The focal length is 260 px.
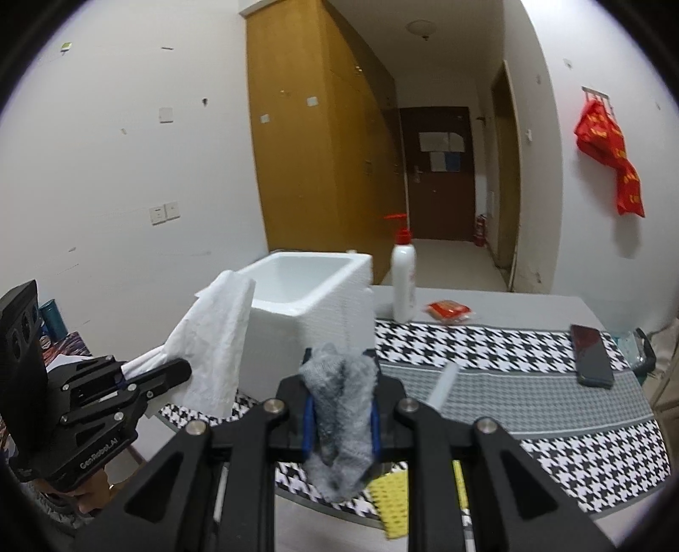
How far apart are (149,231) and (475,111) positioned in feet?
12.980

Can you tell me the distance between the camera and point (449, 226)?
11.702ft

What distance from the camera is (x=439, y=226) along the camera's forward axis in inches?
142.72

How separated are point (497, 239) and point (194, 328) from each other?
3058mm

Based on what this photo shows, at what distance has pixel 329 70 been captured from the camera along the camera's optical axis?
119.2 centimetres

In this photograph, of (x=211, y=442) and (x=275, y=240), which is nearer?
(x=211, y=442)

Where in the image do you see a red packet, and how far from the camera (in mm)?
(448,310), 456 mm

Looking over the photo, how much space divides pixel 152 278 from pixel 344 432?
1.300m

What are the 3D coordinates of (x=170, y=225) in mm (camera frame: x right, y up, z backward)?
(-848, 318, -1074)

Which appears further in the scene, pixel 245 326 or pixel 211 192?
pixel 211 192

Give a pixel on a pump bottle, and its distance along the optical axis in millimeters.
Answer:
(403, 280), 441 millimeters

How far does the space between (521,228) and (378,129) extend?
1.608 metres

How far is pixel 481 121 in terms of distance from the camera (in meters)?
2.669

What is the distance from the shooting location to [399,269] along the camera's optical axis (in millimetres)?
436

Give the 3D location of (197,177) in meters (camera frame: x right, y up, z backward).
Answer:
(-0.781, 0.611, -1.172)

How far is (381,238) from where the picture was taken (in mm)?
2449

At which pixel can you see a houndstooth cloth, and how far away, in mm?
[488,340], 390 mm

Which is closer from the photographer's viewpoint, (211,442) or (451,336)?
(211,442)

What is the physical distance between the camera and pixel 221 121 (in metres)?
1.228

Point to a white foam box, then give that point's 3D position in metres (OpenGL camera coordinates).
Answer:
[323,306], at (-0.016, -0.016, -0.249)

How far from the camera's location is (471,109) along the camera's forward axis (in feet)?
8.737
